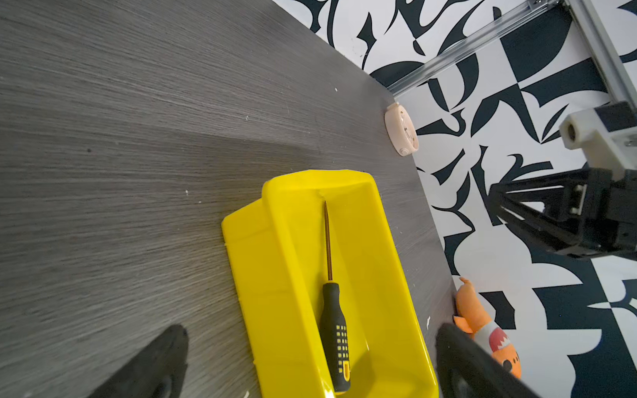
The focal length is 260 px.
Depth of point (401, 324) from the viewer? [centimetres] 28.9cm.
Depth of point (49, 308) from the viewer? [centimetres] 12.4cm.
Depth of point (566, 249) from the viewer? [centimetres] 25.4cm.
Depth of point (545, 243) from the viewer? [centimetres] 26.8cm.
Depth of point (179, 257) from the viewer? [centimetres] 18.4cm.
